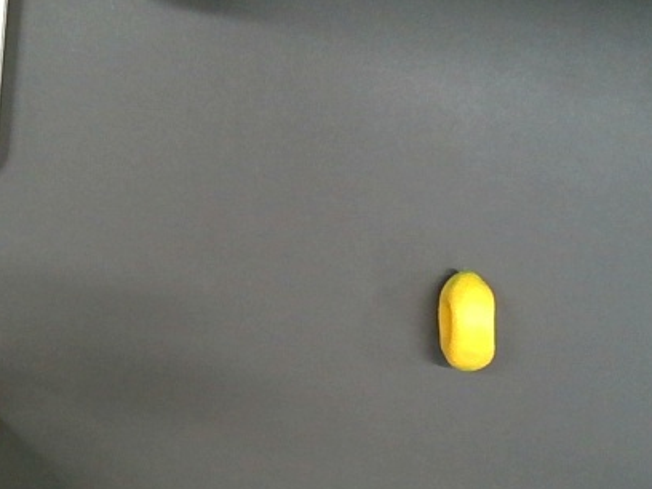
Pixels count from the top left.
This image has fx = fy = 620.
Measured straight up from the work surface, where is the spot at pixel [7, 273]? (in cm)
about 0.0 cm
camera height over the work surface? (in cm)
about 53.2 cm
